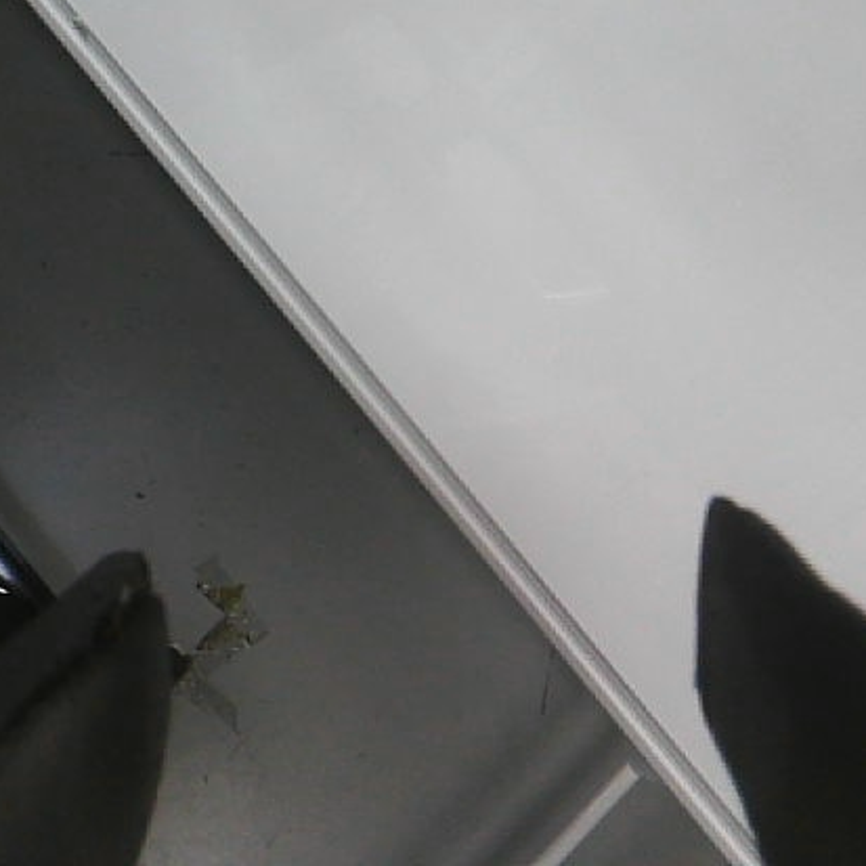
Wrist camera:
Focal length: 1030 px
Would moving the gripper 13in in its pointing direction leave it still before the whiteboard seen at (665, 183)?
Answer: No.
